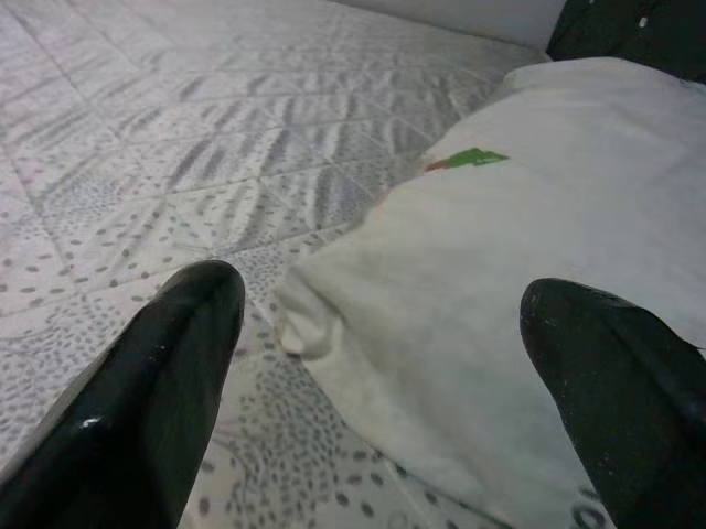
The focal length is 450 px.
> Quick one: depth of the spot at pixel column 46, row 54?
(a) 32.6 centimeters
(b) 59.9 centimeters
b
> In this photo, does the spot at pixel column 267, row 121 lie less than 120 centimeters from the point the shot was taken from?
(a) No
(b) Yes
b
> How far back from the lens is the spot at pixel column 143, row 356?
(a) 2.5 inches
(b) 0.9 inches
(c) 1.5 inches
a
